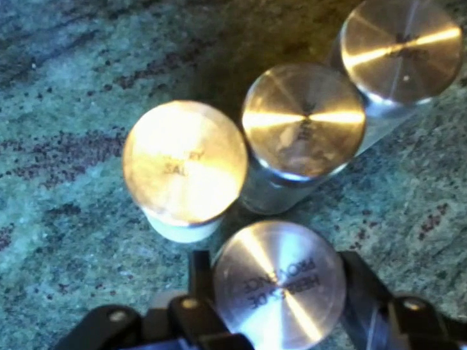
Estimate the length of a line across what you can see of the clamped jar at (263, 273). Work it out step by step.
Actual size ≈ 4.2 cm
Endpoints: (224, 243), (334, 328)
Size in pixels = sqrt((334 - 224)^2 + (328 - 243)^2) = 139 px
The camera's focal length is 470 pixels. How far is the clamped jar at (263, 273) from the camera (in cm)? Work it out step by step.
Depth = focal length * actual size / size in pixels = 470 * 4.2 / 139 = 14.2 cm
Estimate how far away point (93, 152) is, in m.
0.257
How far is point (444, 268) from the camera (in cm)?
25.0
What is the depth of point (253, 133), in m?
0.166
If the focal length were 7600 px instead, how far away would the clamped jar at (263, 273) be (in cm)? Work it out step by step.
Depth = focal length * actual size / size in pixels = 7600 * 4.2 / 139 = 229.6 cm
